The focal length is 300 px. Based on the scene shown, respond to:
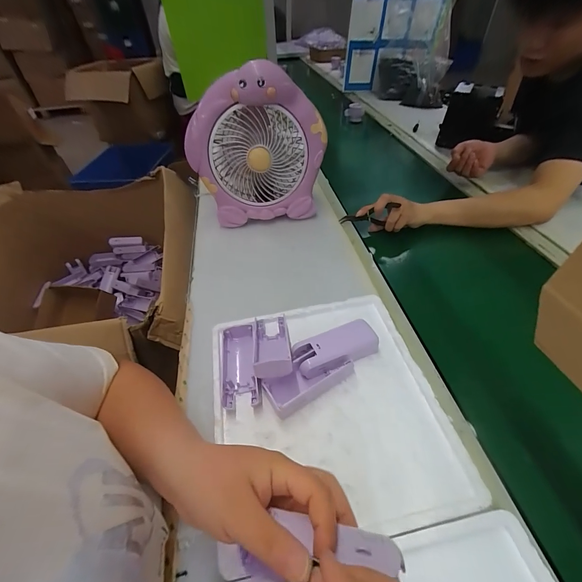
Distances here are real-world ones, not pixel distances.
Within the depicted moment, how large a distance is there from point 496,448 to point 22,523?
0.53 metres

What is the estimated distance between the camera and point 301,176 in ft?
1.98

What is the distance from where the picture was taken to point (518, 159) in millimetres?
720

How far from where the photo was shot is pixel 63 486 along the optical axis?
0.20 m

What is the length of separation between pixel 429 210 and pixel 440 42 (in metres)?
1.12

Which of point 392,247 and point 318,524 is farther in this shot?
point 392,247

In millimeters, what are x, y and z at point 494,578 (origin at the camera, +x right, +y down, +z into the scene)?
(165, 232, 240)

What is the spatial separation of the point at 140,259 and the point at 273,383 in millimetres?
906

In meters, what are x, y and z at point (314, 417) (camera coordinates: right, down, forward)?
(0.026, 0.143, 0.335)

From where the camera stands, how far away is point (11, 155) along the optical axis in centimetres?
176.0

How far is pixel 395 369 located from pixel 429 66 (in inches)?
47.84

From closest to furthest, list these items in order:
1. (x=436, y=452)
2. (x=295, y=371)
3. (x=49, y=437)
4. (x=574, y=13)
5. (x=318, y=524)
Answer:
1. (x=318, y=524)
2. (x=49, y=437)
3. (x=436, y=452)
4. (x=295, y=371)
5. (x=574, y=13)

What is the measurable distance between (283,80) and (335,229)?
284 mm

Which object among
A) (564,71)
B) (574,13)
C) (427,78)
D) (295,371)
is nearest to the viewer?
(295,371)

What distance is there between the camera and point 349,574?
16.3 centimetres

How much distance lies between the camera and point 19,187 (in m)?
0.90

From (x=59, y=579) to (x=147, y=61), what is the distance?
290.0cm

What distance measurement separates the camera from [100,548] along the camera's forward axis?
0.622 feet

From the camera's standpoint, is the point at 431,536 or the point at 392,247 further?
the point at 392,247

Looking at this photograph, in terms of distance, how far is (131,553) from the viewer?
205mm

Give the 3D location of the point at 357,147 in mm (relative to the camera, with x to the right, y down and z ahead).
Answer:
(310, -673, 1388)

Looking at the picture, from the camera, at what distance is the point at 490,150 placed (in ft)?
2.20

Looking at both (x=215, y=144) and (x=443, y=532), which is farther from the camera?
(x=215, y=144)
